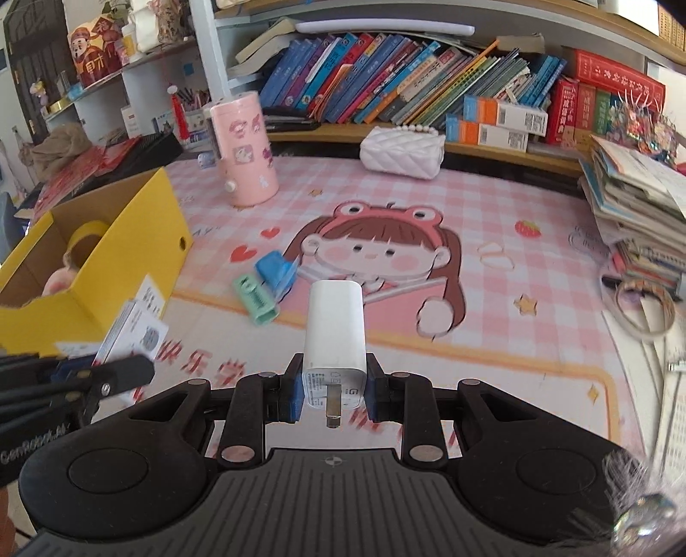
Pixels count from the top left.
**The spot at (349, 156) — depth? Reply in plain English.**
The spot at (349, 156) is at a depth of 56.5 cm.

**Which one is deeper in the image, the spot at (335, 56) or the spot at (220, 145)? Reply in plain English.**
Of the spot at (220, 145) and the spot at (335, 56), the one with the larger depth is the spot at (335, 56).

**Does the camera see the spot at (296, 38) from a shorter distance than the yellow box?**
no

